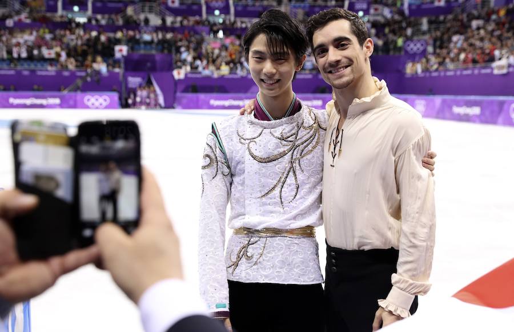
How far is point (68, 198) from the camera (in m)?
0.512
